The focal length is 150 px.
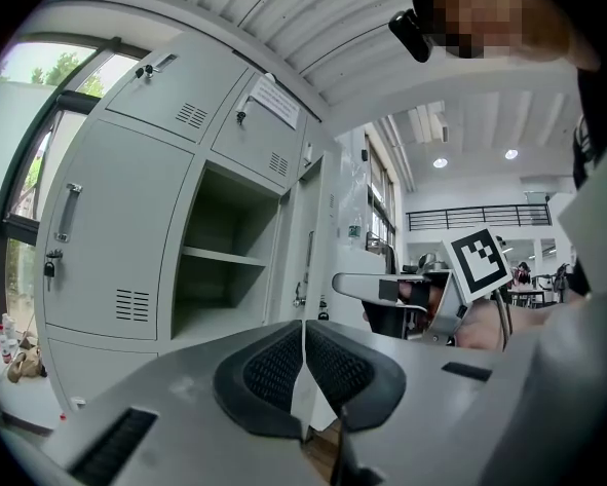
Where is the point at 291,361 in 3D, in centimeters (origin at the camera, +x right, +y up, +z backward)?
(-0.8, -7.8, -8.8)

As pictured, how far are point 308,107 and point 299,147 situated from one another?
1.25 meters

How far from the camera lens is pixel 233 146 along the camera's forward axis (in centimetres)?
35.5

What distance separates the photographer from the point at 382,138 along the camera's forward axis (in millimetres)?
3842

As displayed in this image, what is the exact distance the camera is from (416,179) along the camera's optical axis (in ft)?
18.28

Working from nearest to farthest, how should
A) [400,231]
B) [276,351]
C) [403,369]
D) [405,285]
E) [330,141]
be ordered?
[403,369] < [276,351] < [405,285] < [330,141] < [400,231]

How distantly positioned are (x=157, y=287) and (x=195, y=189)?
0.22 metres

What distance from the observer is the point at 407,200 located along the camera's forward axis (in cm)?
591.9

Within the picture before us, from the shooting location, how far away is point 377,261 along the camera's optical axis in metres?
0.87

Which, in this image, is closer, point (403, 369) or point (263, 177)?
point (403, 369)

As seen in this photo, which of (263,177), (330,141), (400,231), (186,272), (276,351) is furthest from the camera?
(400,231)

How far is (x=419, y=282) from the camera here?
5.39 inches

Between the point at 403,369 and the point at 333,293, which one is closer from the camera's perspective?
the point at 403,369

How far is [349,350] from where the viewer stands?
2.67 inches

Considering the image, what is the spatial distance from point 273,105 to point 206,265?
0.71 m

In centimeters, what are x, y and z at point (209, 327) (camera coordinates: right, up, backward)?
(-25.6, -23.0, -35.0)

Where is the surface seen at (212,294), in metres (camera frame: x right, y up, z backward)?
(-0.427, -0.241, -0.640)

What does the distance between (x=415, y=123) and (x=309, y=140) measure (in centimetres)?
545.8

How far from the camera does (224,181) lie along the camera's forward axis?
39.8cm

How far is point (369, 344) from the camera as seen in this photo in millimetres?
70

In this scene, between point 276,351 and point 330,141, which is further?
point 330,141

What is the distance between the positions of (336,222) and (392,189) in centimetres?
644.0

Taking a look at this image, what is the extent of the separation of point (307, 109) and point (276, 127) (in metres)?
1.30
